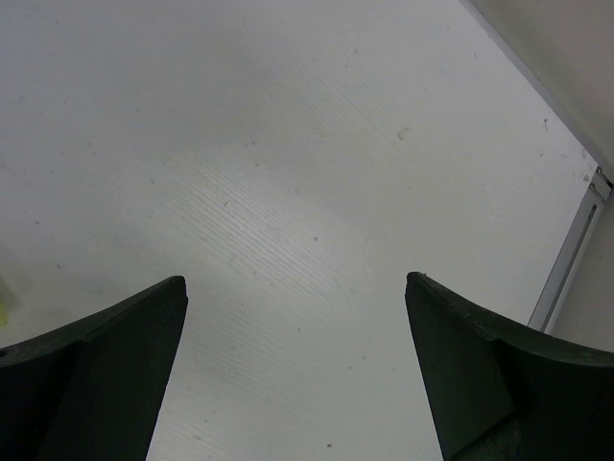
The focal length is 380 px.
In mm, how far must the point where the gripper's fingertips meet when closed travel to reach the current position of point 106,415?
77

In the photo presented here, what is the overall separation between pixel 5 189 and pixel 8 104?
61mm

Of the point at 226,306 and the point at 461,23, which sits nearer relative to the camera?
the point at 226,306

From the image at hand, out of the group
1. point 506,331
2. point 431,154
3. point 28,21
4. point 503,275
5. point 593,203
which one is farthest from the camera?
point 593,203

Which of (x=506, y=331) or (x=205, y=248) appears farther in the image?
(x=205, y=248)

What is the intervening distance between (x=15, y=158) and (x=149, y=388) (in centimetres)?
24.1

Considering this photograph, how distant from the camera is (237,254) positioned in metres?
0.322

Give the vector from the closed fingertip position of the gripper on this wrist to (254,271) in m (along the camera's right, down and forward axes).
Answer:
(-0.042, 0.014, 0.179)

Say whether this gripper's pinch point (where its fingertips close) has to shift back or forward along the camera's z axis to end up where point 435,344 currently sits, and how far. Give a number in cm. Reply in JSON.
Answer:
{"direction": "back", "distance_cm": 3.5}

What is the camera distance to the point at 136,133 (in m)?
0.295

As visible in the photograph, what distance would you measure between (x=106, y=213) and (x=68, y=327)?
0.216 m

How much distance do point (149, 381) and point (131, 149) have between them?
0.229 metres

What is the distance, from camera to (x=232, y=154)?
323 mm

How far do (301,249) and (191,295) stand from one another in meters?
0.103

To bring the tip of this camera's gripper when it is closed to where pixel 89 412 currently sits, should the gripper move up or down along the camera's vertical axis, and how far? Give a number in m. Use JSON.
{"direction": "down", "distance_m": 0.021}

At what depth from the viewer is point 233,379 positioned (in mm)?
319

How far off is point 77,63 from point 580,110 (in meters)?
0.583

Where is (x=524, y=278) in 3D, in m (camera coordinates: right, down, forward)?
(0.258, 0.053, 0.450)

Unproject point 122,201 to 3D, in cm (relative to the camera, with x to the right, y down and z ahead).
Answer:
(-14.4, -2.5, 29.0)

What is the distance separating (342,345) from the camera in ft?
1.172

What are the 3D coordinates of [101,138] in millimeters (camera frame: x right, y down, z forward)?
(-158, -72, 286)

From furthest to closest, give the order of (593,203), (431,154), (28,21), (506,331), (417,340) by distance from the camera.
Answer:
(593,203), (431,154), (28,21), (417,340), (506,331)

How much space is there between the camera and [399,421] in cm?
37.8

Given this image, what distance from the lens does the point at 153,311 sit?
0.118 metres

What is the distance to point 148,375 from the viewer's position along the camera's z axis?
0.113 meters

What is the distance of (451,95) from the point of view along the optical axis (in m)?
0.415

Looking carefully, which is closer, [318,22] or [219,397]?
[219,397]
